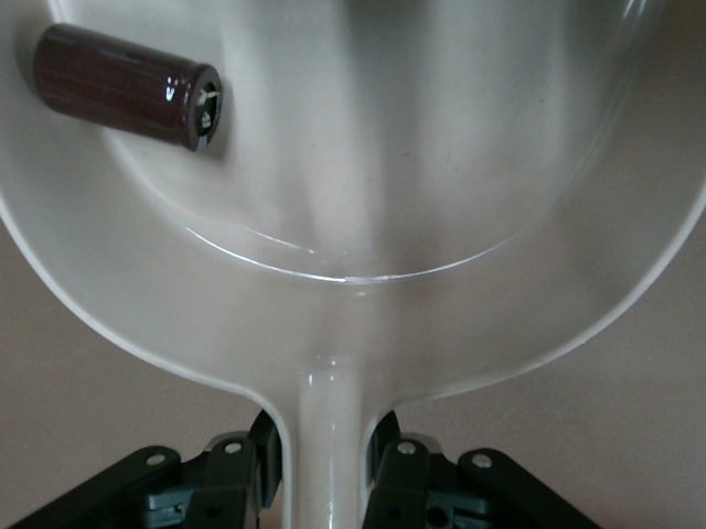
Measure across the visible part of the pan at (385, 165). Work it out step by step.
Actual span ≈ 17.0 cm
Edges: (31, 264), (666, 264)
Span in pixels = 666 - 31 = 635 px
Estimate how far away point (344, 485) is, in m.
0.120
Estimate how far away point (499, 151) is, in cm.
15.6
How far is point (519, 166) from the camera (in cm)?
15.7
